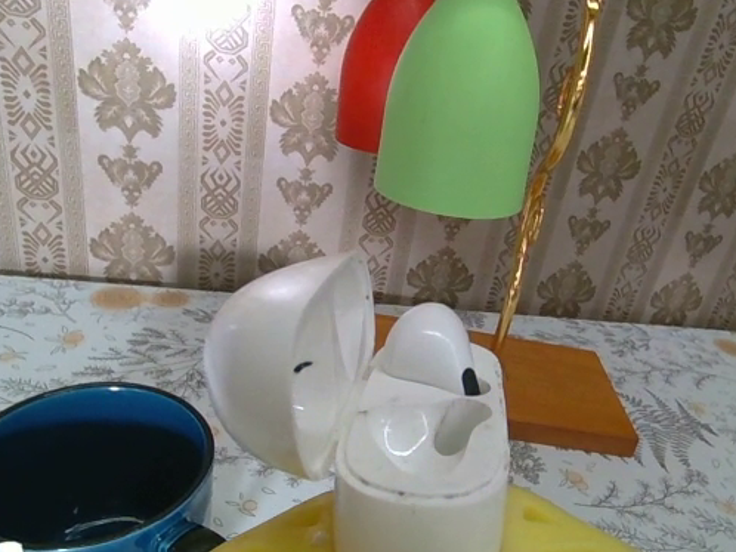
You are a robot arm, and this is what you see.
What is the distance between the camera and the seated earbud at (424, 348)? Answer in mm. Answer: ~82 mm.
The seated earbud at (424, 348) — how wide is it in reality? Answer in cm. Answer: ~1.2 cm.
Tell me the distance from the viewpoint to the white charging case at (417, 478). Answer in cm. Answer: ~6.2 cm.
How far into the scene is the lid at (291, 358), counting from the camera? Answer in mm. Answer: ~63 mm.
